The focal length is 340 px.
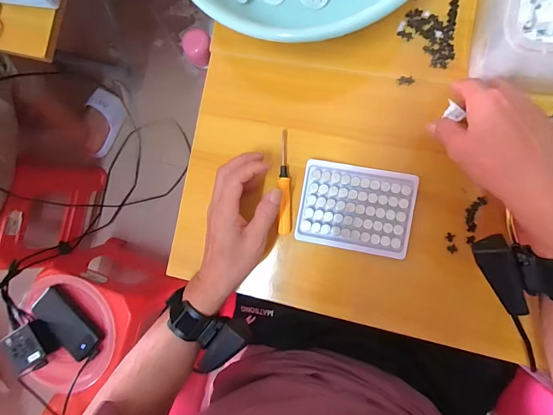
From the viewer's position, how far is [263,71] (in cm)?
42.0

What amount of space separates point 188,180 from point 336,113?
0.208m

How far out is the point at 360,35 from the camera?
0.408 m

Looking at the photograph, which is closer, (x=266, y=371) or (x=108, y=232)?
(x=266, y=371)

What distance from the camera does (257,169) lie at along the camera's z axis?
0.361 metres

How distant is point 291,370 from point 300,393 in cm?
3.4

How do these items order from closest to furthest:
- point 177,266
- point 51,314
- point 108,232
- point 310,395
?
point 310,395, point 177,266, point 51,314, point 108,232

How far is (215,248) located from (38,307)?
1.595ft

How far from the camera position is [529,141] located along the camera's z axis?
274 millimetres

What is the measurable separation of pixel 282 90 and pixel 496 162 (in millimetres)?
255

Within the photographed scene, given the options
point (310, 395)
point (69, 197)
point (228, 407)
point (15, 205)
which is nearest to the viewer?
point (228, 407)

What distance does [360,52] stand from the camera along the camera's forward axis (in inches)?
16.19

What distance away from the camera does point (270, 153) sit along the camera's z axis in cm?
42.7

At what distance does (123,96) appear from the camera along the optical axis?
0.915m

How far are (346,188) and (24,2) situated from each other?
0.483m

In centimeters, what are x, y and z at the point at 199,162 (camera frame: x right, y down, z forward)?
(-9.9, -5.7, 43.0)

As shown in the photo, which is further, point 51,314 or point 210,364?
point 51,314

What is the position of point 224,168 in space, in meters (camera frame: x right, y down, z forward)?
(-0.058, -0.043, 0.374)

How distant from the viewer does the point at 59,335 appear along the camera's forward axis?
0.611m

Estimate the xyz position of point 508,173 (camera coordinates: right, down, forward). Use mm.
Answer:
(191, -28, 279)

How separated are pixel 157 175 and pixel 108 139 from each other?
0.528 feet

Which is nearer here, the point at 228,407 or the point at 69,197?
the point at 228,407

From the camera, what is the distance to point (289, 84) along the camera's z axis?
1.401ft
